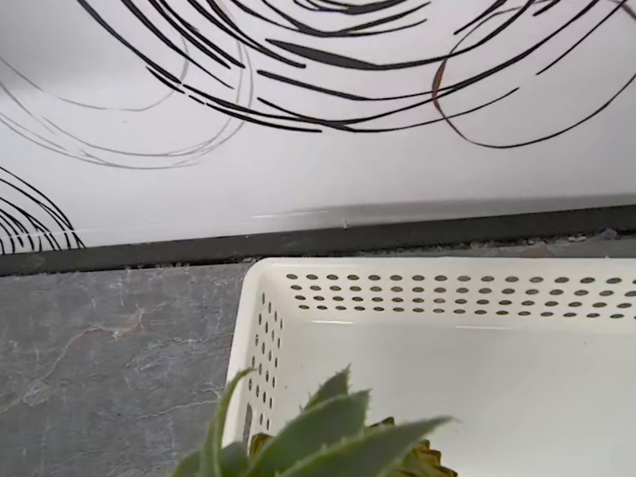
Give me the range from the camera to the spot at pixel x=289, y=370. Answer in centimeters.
Somewhere near 41.1 centimetres.
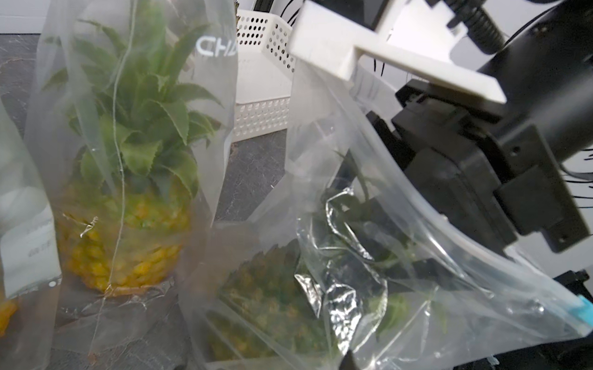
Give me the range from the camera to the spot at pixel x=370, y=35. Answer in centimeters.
Somewhere near 12.8 centimetres.
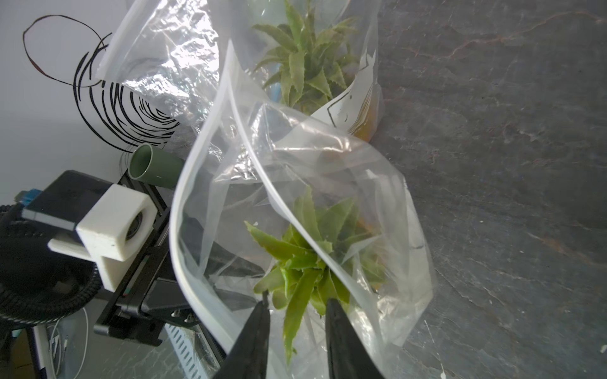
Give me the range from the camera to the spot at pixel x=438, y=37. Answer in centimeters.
Somewhere near 34.6 centimetres.
